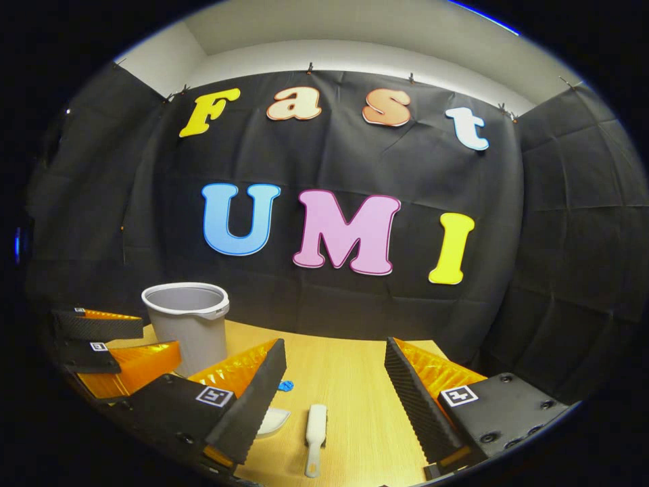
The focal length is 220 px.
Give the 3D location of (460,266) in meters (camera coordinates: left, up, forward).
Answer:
(-0.514, -0.097, 0.698)

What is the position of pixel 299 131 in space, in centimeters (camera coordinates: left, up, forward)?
(10.0, 48.9, 72.8)

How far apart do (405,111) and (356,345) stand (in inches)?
42.79

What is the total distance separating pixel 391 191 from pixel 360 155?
183mm

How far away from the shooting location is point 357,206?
0.707 meters

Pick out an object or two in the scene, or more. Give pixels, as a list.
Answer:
- broom [314,427]

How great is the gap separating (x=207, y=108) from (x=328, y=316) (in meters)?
1.170

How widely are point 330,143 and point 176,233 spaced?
0.731 m

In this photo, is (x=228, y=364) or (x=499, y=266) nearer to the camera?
(x=228, y=364)

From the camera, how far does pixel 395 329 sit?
2.385 feet

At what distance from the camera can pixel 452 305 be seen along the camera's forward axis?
709 mm

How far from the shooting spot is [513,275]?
2.205 ft

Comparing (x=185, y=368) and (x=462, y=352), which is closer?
(x=185, y=368)

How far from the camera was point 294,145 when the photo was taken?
0.725 metres

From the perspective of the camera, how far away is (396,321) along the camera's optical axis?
723 mm

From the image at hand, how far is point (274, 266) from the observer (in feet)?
2.397

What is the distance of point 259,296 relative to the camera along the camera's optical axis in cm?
74.4
